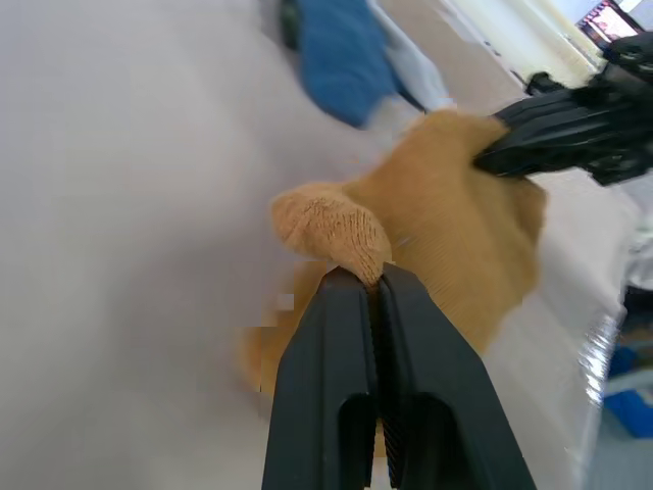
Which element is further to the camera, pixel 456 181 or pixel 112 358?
pixel 456 181

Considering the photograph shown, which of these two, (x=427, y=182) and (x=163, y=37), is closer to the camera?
(x=427, y=182)

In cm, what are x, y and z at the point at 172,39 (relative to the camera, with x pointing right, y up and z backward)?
(-8.6, 11.9, -22.5)

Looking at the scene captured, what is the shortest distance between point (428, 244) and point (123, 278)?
105mm

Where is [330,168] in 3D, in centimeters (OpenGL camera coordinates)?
(0.3, 4.7, -23.6)

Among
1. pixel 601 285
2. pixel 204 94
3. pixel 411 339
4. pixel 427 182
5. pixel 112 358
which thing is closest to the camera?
pixel 411 339

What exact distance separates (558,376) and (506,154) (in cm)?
15.5

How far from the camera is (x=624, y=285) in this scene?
14.98 inches

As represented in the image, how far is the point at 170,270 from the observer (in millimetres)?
146

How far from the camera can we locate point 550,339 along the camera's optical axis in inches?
10.42

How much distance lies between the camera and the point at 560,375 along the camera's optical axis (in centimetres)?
24.8

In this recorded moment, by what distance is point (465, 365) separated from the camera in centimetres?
6.5

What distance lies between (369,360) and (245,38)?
10.52 inches

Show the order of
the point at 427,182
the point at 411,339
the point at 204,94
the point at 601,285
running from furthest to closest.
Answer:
the point at 601,285 > the point at 204,94 > the point at 427,182 > the point at 411,339

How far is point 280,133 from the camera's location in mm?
229

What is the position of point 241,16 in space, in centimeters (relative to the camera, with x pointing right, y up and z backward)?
(-6.0, 16.6, -28.3)

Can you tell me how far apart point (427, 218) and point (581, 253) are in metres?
0.30

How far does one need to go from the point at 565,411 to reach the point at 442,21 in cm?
50.1

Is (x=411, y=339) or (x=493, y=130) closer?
(x=411, y=339)

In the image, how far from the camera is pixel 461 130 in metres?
0.17

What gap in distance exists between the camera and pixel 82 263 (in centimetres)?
13.1

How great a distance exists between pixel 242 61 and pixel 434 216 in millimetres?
175

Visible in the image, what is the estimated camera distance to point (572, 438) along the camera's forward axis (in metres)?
0.22
